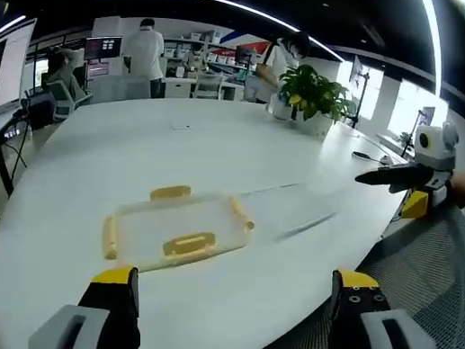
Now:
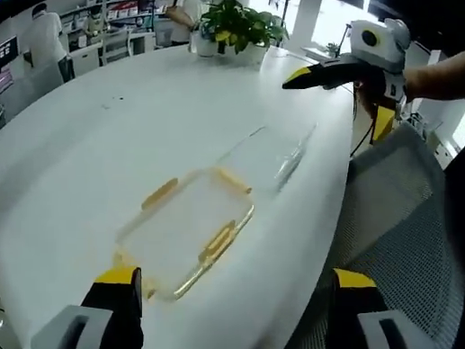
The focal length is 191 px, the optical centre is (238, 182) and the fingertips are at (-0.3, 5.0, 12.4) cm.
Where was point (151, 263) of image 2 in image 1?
[129, 239]
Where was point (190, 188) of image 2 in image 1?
[201, 204]
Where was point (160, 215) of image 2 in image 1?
[163, 212]
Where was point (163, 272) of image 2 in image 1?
[132, 250]
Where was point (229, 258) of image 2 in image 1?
[200, 267]
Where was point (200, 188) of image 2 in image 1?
[209, 207]
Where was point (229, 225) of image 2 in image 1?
[206, 235]
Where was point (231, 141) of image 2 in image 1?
[260, 185]
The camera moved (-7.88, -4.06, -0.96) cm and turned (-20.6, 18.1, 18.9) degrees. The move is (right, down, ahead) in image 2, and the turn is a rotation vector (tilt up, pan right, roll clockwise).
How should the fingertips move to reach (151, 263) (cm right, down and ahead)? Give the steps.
Match in image 1: (129, 239)
Lens distortion: noticeable, but triangulation still works here
With the camera's turn undone = (129, 239) rotated by (20.6, -18.1, -18.9) degrees = (64, 223)
Shift in x = 64 - 151 = -87 px
Pixels from centre = 64 - 238 = -174 px
Depth = (focal length * move right - pixels from centre * move ahead) / shift = (191 * (-7.88) - (-174) * (-0.96)) / (-87) = (-1505.08 - 167.04) / (-87) = -1672.12 / (-87) = 19.2 cm
Right of the camera ≈ -10.2 cm
Down from the camera ≈ 9.5 cm
Offset = (right, down, depth) - fingertips = (-10.2, 9.5, 19.2) - (-0.3, 5.0, 12.4) = (-9.9, 4.5, 6.8) cm
Between the fingers? no
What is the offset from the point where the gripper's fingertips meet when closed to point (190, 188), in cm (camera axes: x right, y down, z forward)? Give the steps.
Match in image 1: (201, 204)
Lens distortion: small
With the camera's turn undone = (201, 204) rotated by (20.6, -18.1, -18.9) degrees = (130, 157)
Shift in x = 130 - 190 = -60 px
Pixels from centre = 130 - 238 = -108 px
Depth = (focal length * move right - pixels from centre * move ahead) / shift = (191 * (-7.88) - (-108) * (-0.96)) / (-60) = (-1505.08 - 103.68) / (-60) = -1608.76 / (-60) = 26.8 cm
Right of the camera ≈ -7.0 cm
Down from the camera ≈ 0.8 cm
Offset = (right, down, depth) - fingertips = (-7.0, 0.8, 26.8) - (-0.3, 5.0, 12.4) = (-6.7, -4.2, 14.4) cm
Between the fingers? no
